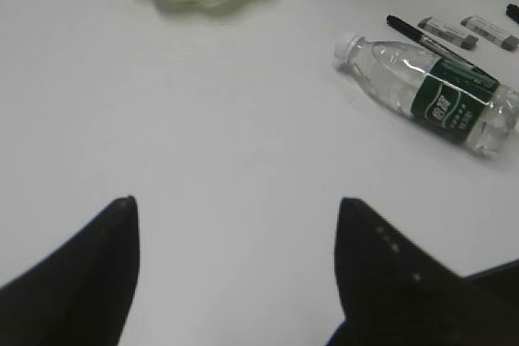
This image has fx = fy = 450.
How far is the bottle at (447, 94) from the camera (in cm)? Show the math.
Real span ≈ 17.4 cm
Opposite edges: (340, 39), (513, 129)
Apparent span = √((513 - 340)² + (129 - 39)²) = 195 px
Distance from the camera = focal length · real span / apparent span = 450 · 17.4 / 195 = 40.2 cm
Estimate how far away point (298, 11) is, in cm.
56.5
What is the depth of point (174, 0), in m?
0.569
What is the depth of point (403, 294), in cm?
7.7
